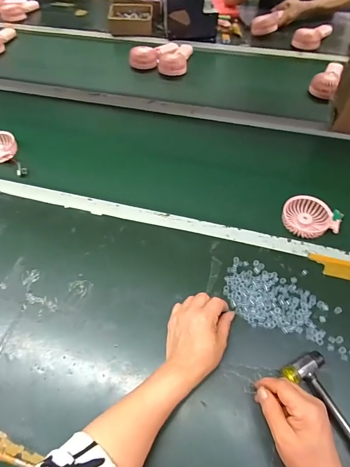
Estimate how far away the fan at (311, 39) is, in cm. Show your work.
Opposite edges: (291, 39), (331, 33)
True size ~ 13.1 cm
Size in the image = sqrt((331 - 291)**2 + (39 - 33)**2) = 40 px
Focal length ~ 300 px
Distance from the camera = focal length * true size / size in the image = 300 * 13.1 / 40 = 98.2 cm
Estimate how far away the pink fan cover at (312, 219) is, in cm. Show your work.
Opposite edges: (281, 216), (343, 216)
True size ~ 12.6 cm
Size in the image = 343 - 281 = 62 px
Distance from the camera = focal length * true size / size in the image = 300 * 12.6 / 62 = 61.0 cm
